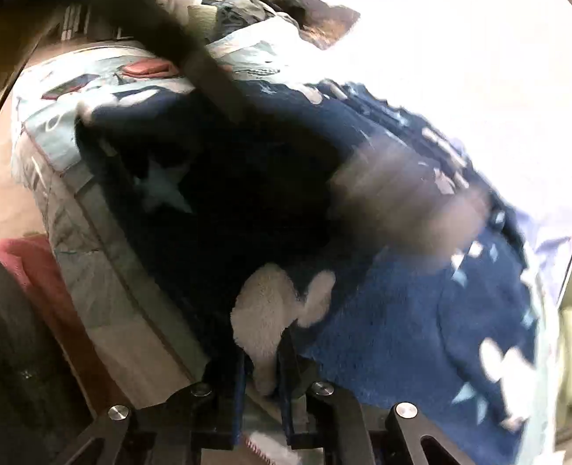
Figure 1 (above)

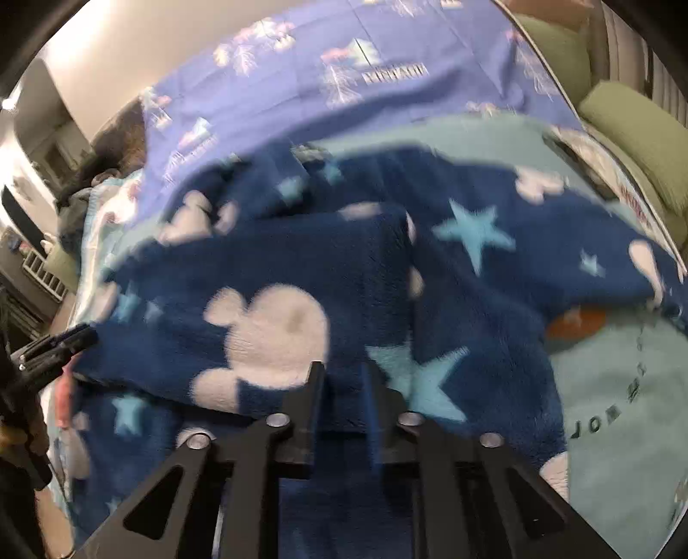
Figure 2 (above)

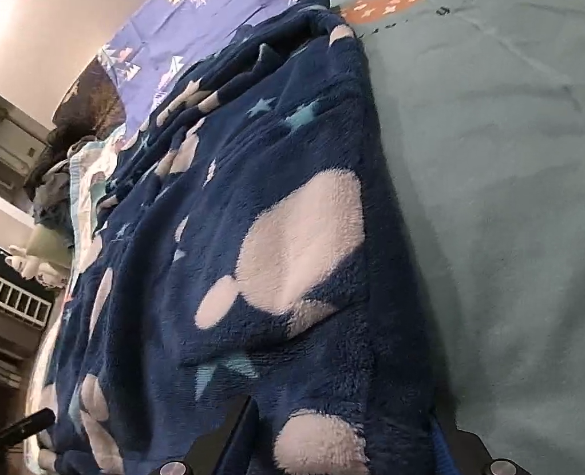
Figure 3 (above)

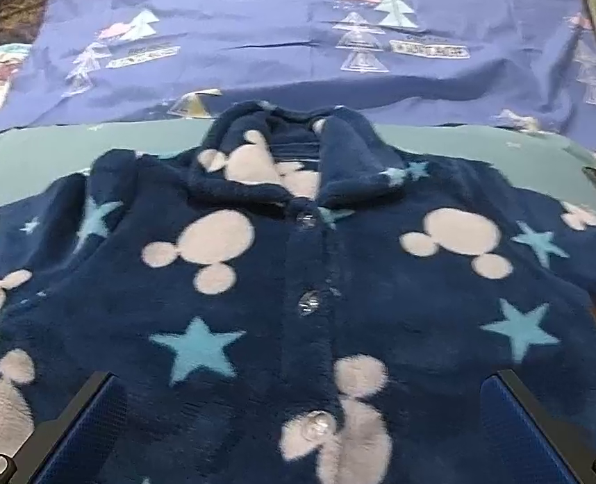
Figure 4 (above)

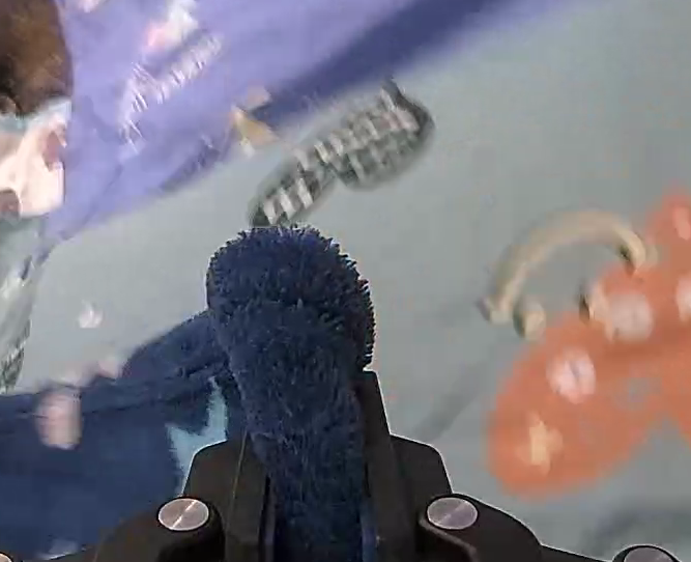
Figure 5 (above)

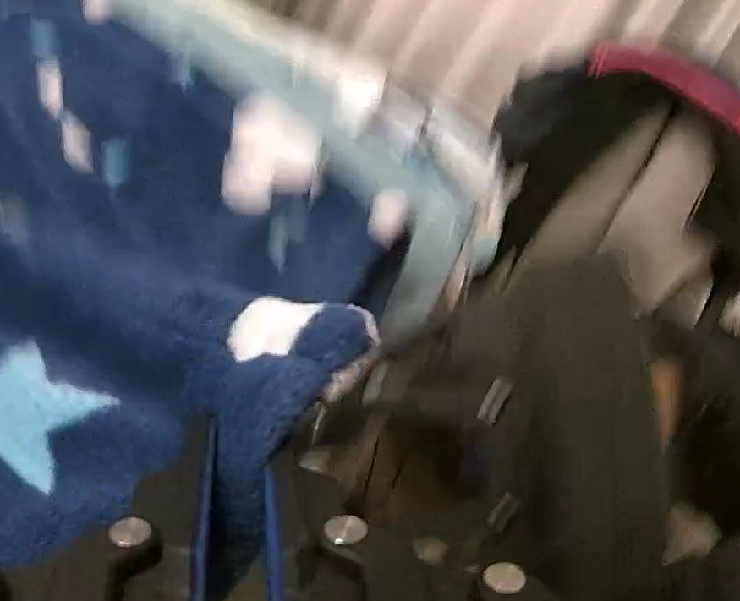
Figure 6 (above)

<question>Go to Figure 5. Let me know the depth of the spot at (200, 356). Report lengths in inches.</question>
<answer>9.6</answer>
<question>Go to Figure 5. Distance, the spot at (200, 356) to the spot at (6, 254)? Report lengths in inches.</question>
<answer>40.0</answer>
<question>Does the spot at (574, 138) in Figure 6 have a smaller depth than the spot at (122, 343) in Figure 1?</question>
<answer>no</answer>
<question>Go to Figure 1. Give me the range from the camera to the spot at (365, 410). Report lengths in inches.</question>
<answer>2.6</answer>
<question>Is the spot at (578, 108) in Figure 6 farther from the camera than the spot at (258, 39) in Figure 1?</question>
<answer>no</answer>
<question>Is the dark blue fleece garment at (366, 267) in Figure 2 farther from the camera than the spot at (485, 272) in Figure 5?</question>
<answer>no</answer>
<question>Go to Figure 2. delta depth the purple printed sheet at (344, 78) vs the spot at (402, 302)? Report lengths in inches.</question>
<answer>14.3</answer>
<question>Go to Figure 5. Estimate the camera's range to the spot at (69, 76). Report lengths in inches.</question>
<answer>47.4</answer>
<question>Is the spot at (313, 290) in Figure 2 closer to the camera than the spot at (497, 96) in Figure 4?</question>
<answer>yes</answer>
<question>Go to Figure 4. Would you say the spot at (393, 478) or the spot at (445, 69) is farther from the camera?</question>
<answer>spot at (445, 69)</answer>
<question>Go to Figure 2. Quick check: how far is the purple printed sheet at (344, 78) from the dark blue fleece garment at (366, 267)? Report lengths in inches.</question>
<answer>25.8</answer>
